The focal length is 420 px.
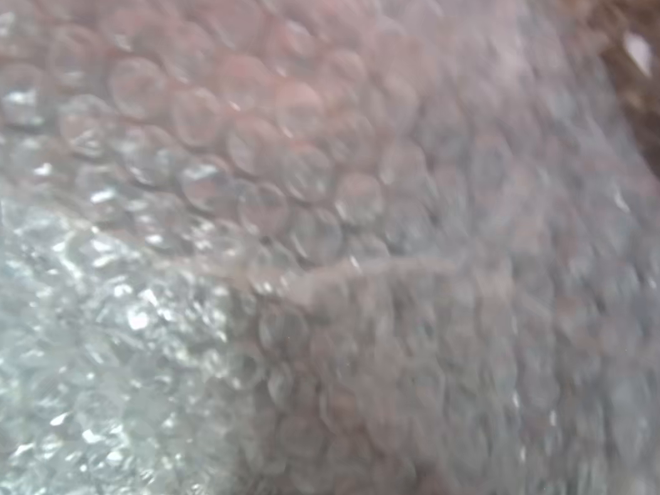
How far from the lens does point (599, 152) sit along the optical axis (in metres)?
0.096

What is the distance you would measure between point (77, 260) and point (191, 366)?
0.112ft

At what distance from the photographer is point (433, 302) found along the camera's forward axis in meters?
0.096

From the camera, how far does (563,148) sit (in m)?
0.097

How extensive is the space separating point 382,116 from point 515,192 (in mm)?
35

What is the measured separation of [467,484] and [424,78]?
0.293 feet

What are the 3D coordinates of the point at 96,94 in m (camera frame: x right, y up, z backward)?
(-0.052, 0.031, -0.105)

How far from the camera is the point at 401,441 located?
0.094 meters

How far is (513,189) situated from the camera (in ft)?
0.319

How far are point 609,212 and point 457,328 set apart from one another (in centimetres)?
4.4

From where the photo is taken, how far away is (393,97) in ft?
0.331

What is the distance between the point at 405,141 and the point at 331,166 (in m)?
0.018

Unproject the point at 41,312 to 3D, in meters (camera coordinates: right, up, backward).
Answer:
(-0.066, -0.015, -0.102)

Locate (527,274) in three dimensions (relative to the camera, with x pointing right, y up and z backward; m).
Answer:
(0.047, -0.006, -0.095)

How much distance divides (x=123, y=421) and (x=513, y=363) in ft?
0.303

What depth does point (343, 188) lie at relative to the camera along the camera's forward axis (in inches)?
3.94

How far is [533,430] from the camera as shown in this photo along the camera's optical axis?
0.300 ft

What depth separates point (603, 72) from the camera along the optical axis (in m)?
0.098
